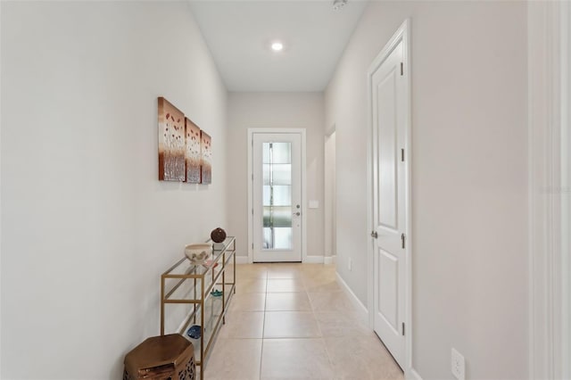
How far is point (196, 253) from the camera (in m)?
2.061
